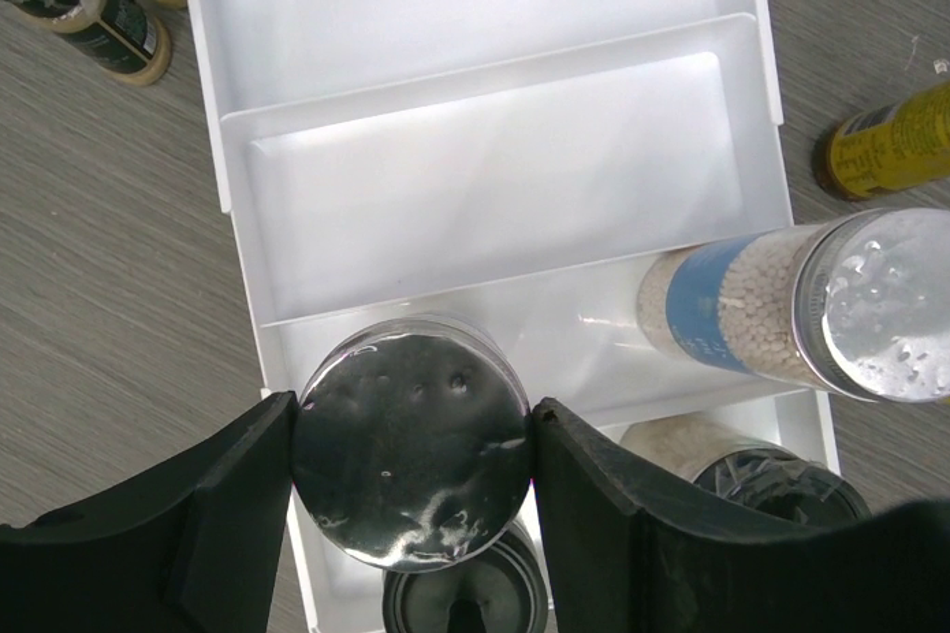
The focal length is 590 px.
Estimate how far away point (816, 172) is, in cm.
31.3
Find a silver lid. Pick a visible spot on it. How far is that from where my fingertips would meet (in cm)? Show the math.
Where the fingertips would meet: pixel (409, 407), depth ≈ 14.9 cm
Silver lid: pixel (901, 300), depth ≈ 16.7 cm
Forward = object depth - fingertip depth = 16.7 - 14.9 = 1.8 cm
Right of the fingertips ≈ 14.0 cm
Down from the fingertips ≈ -2.8 cm
Straight-line distance = sqrt(forward^2 + right^2 + down^2) = sqrt(1.8^2 + 14.0^2 + (-2.8)^2) = 14.4 cm
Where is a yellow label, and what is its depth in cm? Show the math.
Pixel: (921, 140)
Edge pixels: (912, 97), (939, 176)
Size in the image = sqrt((939 - 912)^2 + (176 - 97)^2) = 83 px
Actual size ≈ 3.6 cm
Distance = focal length * actual size / size in the image = 590 * 3.6 / 83 = 25.6 cm
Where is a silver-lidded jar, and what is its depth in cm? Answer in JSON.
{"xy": [410, 434], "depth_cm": 13.2}
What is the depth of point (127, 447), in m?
0.328
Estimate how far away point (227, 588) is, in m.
0.090
